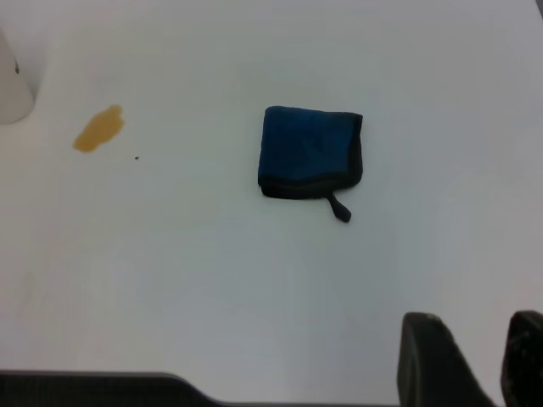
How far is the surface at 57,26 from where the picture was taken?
72.8 cm
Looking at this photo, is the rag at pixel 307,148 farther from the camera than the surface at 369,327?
Yes
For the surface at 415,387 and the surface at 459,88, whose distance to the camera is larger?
The surface at 459,88
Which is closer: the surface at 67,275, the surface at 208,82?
The surface at 67,275
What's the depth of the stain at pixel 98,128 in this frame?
63.0 cm
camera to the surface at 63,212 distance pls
56.8 cm
